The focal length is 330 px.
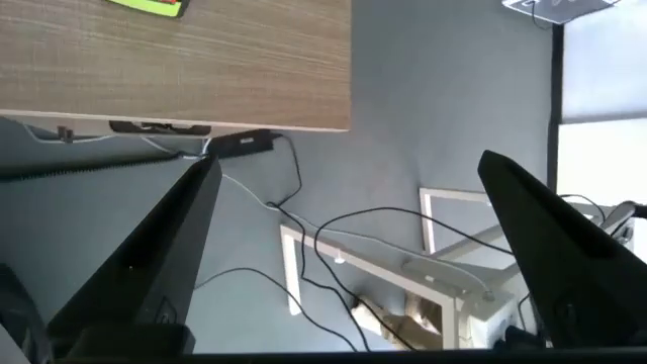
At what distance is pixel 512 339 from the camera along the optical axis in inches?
22.72

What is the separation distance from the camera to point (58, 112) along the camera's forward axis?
0.264 meters
